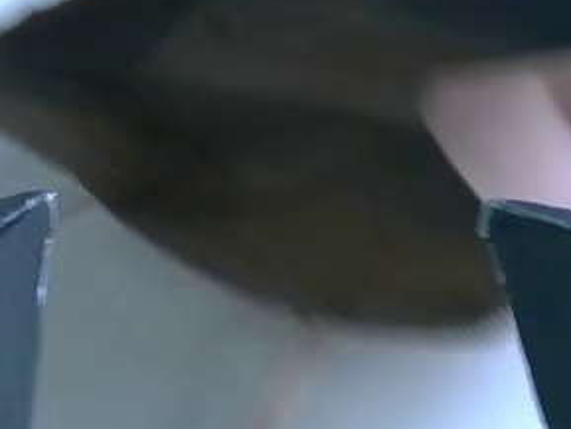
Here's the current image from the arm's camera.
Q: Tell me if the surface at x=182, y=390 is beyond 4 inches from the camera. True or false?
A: true
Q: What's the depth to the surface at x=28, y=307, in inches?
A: 3.4 inches
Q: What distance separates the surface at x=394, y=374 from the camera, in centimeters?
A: 24.0 centimeters
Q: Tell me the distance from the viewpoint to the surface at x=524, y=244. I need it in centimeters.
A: 9.9 centimeters
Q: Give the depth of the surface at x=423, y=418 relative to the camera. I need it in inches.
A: 9.1 inches
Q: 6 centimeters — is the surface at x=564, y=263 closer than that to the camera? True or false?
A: false
